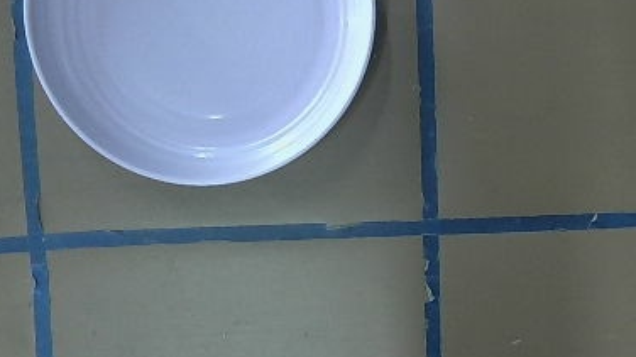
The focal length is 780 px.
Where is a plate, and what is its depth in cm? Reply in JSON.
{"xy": [200, 0], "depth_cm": 47.2}
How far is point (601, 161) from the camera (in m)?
0.49
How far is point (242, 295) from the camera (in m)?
0.49
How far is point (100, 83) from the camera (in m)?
0.47
